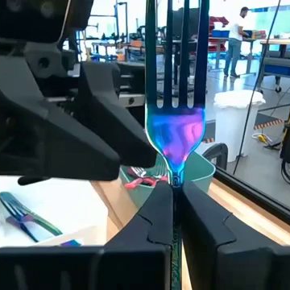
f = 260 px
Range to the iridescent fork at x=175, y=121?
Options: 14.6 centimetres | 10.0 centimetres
10.0 centimetres
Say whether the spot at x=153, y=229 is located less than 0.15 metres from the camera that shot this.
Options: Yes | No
Yes
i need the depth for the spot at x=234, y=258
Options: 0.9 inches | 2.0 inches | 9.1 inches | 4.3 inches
2.0 inches
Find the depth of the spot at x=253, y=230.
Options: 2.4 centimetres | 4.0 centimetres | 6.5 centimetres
6.5 centimetres
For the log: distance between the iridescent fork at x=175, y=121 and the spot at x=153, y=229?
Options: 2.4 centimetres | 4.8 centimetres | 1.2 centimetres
4.8 centimetres
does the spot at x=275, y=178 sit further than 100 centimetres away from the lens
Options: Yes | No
Yes
